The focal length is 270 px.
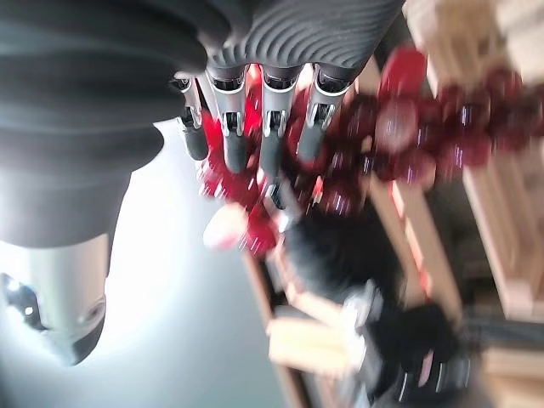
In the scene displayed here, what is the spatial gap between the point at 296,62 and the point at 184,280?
36.69 inches

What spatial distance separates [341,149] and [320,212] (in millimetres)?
52

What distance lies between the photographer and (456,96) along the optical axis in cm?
17.6

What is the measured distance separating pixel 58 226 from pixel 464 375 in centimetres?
24.4

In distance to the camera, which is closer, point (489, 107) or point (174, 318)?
point (489, 107)

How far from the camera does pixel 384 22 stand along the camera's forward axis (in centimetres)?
7.4

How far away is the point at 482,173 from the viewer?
0.422 metres

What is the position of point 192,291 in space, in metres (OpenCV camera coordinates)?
(-0.233, 0.265, 0.933)

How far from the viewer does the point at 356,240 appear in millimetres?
227

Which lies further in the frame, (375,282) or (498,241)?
(498,241)

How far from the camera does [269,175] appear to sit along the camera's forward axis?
18.9 centimetres

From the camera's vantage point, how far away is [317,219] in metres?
0.216

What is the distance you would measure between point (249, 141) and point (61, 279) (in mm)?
160

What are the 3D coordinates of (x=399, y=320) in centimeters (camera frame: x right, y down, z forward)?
(10.2, 7.7, 19.9)

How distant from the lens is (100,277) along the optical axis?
6.9 cm

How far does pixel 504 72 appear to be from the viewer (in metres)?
0.175

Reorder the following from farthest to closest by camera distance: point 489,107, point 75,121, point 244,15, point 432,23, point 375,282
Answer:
point 432,23 → point 375,282 → point 489,107 → point 244,15 → point 75,121

